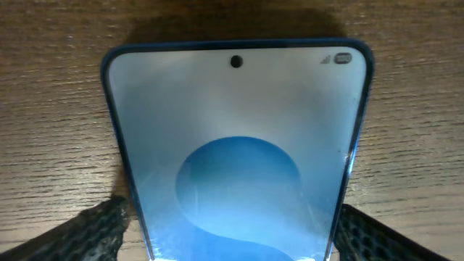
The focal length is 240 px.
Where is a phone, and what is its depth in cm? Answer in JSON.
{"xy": [237, 112], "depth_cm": 6.9}
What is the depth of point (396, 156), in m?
0.088
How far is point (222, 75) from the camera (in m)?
0.065
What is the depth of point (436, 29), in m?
0.069
